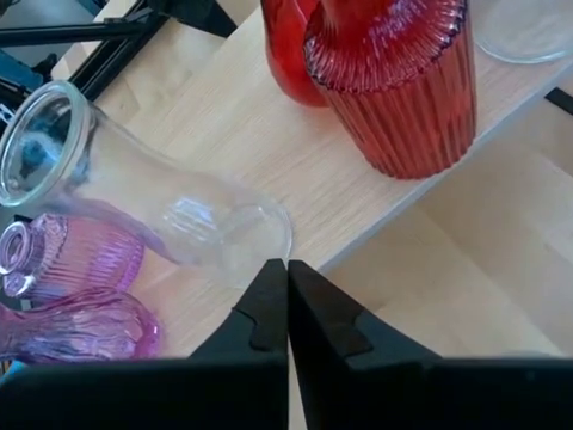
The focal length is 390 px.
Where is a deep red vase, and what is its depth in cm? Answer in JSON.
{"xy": [387, 47], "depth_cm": 12.4}
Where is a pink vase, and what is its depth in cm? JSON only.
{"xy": [94, 327], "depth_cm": 21.3}
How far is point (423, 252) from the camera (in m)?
0.33
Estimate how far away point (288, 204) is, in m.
0.24
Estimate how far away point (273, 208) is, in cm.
24.6
